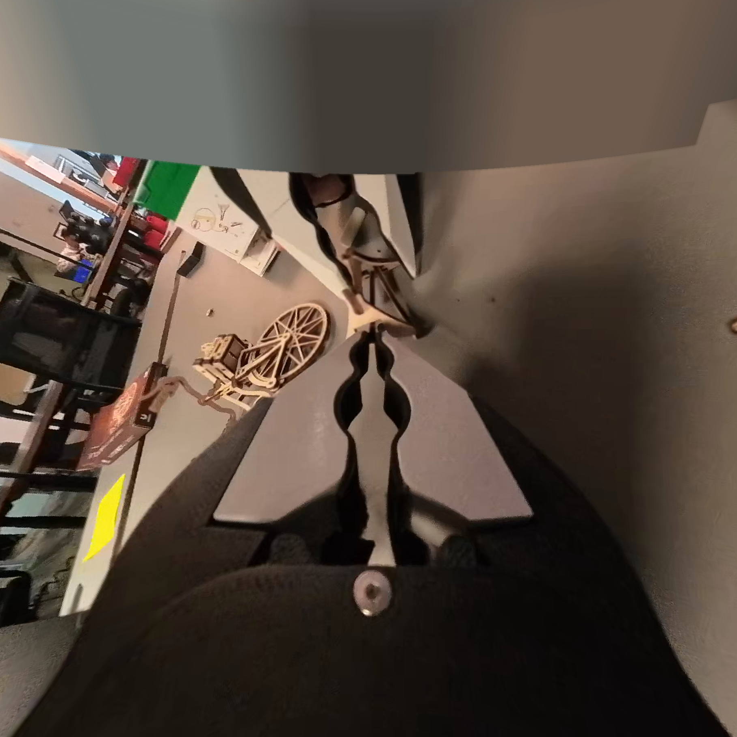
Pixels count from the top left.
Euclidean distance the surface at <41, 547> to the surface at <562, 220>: 609.8 centimetres.
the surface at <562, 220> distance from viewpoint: 13.1 centimetres.
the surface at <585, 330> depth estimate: 11.2 centimetres.
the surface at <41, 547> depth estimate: 409.6 centimetres.
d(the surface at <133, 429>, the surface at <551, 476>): 46.3 centimetres.
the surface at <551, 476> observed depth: 7.2 centimetres.
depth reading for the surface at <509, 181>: 15.6 centimetres.
